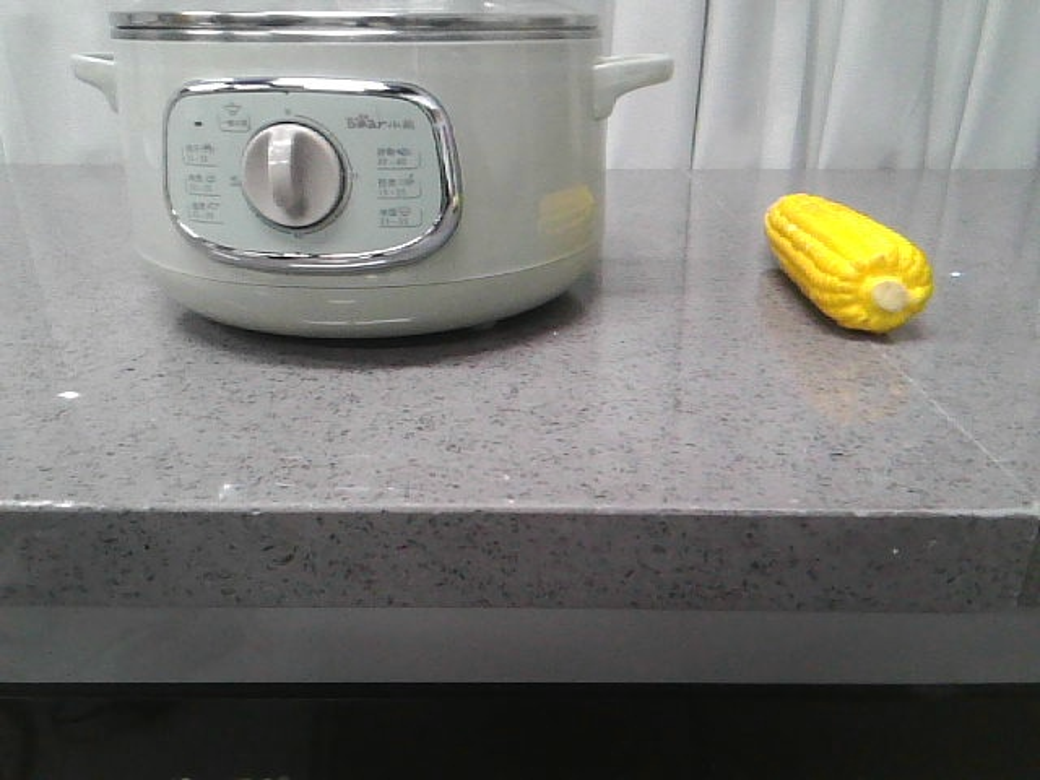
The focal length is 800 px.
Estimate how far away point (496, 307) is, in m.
0.361
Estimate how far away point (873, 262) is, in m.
0.364
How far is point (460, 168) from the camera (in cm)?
32.7
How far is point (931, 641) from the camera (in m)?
0.296
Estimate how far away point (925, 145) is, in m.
0.843
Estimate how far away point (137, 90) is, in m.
0.339
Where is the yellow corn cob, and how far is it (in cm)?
(855, 270), 36.6 cm
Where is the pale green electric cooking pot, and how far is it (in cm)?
(285, 187), 29.7 cm
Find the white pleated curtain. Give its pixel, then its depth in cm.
(751, 85), 81.3 cm
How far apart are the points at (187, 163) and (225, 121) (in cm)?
2.6
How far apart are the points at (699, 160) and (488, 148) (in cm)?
55.9
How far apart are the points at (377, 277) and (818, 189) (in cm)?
66.3
